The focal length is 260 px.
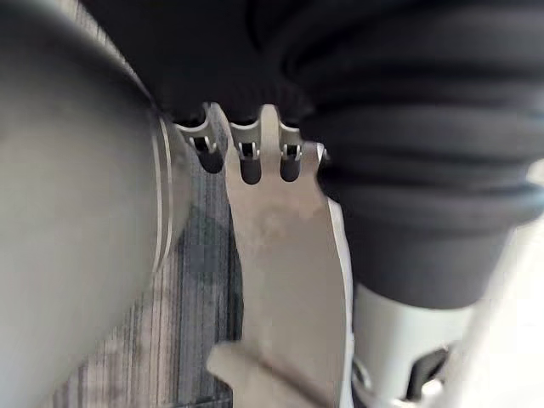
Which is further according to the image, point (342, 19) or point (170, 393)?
point (170, 393)

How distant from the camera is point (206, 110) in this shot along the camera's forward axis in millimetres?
110

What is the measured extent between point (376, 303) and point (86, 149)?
0.10m

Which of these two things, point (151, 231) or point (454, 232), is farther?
point (151, 231)

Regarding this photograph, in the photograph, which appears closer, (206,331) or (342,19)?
(342,19)

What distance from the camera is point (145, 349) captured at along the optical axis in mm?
511

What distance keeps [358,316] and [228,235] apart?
534mm

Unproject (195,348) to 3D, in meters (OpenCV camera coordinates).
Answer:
(-0.178, 0.288, 0.548)

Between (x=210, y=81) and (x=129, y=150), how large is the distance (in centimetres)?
4.4

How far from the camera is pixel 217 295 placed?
0.57m

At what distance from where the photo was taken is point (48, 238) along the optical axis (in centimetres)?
6.2

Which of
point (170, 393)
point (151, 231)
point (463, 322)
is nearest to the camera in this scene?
point (463, 322)

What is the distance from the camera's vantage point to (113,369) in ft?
1.59

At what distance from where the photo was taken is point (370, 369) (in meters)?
0.08

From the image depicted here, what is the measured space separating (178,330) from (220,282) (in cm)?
12.4

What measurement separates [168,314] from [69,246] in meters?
0.53

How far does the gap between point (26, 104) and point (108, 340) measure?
21.85 inches

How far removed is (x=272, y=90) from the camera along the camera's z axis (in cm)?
7.6

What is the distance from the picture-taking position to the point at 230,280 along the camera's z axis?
587mm

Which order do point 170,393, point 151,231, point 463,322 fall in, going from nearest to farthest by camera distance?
point 463,322 → point 151,231 → point 170,393

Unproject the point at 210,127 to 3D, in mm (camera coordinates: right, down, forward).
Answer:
(-35, -43, 131)

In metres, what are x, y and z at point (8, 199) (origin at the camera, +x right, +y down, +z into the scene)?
(-0.057, -0.003, 0.054)

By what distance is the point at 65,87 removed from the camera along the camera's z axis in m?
0.08
